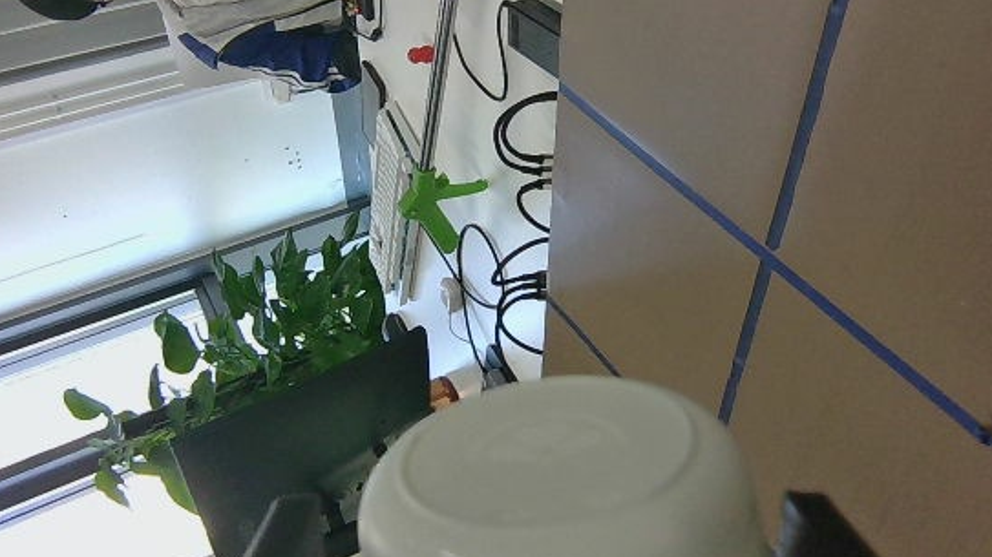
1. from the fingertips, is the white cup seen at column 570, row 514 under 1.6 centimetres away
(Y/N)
N
